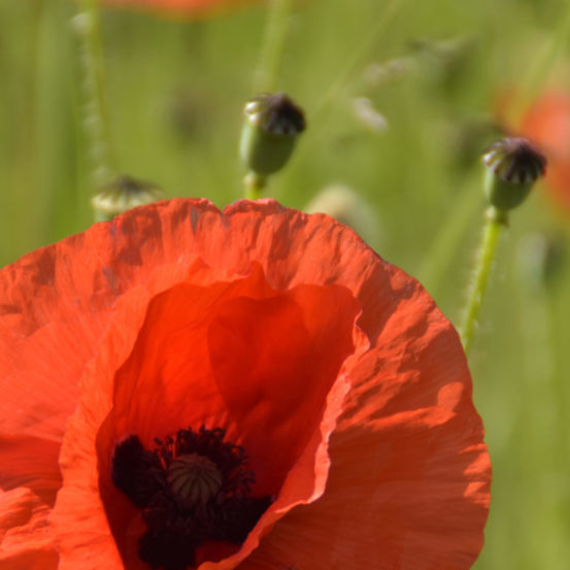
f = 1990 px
Query: With the gripper opened to 1 centimeter, will the dark center of poppy fit between the fingers?
A: Yes
B: No
Result: B: No
Query: Estimate how far from the lens the dark center of poppy is.
A: 122.0 centimeters
B: 57.1 centimeters
C: 26.7 centimeters
Result: C: 26.7 centimeters
